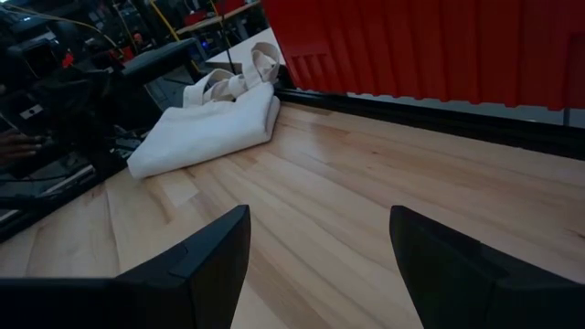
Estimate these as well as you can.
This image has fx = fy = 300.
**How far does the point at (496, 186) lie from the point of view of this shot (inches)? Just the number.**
10.4

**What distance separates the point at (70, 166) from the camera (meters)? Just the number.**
0.663

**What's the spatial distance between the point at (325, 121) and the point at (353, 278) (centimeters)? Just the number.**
29.6

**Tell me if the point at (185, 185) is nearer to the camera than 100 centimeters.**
yes

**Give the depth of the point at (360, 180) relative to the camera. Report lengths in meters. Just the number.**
0.340

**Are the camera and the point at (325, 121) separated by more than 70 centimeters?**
no

